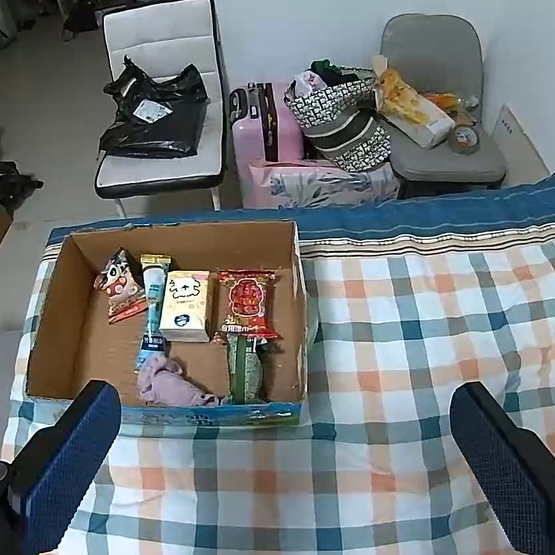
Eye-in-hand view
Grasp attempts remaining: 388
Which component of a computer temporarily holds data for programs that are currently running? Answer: Random-access memory (RAM)
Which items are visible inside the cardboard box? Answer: The box contains two red packets, a blue and white tube, a yellow and white carton, a green packet and a crumpled purplish item.
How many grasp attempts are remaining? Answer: There are 388 grasp attempts remaining.
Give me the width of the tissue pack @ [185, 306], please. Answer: That'd be about 0.070 meters.
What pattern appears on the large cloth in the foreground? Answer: A checked plaid pattern
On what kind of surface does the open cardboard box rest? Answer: The box rests on a surface covered with a cloth.
